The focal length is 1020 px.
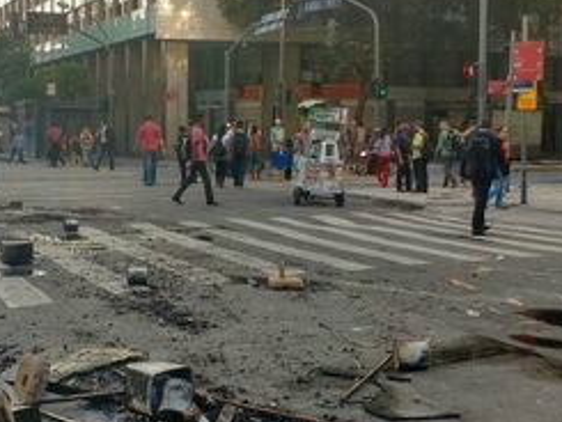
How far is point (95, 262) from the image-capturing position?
1236 centimetres

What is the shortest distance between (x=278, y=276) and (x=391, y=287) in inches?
47.2

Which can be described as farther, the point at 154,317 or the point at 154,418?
the point at 154,317

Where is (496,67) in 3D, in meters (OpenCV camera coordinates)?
(12.17, -8.17, 60.22)

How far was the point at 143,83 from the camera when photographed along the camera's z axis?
5729cm

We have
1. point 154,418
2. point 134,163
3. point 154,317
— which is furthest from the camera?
point 134,163

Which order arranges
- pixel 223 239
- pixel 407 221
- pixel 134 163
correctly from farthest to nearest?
pixel 134 163 → pixel 407 221 → pixel 223 239

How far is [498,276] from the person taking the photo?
1224 centimetres

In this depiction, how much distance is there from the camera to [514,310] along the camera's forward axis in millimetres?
10000

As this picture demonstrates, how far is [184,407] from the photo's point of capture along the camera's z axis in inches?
225

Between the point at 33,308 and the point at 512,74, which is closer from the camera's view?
the point at 33,308

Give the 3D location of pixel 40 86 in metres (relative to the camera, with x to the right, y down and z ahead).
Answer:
(-14.74, -7.68, 61.56)

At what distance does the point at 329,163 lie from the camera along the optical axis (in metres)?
22.1

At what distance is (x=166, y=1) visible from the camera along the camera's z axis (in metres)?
52.7

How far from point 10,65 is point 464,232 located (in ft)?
180

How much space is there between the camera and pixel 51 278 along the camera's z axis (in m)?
11.0

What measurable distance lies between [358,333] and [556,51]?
56.1 metres

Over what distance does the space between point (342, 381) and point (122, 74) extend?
5674cm

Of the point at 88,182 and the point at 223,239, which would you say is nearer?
the point at 223,239

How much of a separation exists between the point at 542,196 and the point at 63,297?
1823 cm

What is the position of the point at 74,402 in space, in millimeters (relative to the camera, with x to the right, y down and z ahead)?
(-1250, 1163, 6112)

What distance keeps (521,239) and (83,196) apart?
11.2 meters

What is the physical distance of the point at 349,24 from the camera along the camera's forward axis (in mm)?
49082
